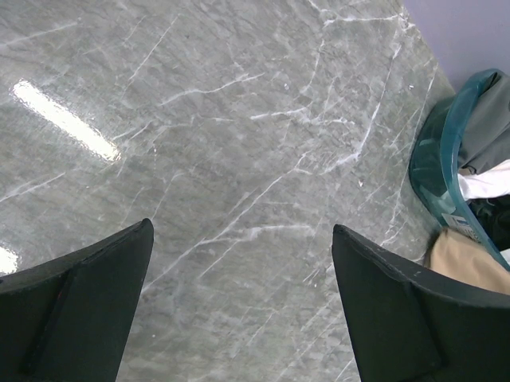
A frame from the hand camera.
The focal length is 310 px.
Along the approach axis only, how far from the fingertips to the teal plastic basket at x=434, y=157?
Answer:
25.7 centimetres
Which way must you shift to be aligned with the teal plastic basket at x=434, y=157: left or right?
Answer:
Right
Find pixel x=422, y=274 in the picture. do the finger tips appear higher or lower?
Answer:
Higher
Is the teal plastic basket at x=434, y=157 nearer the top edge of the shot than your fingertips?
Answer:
Yes
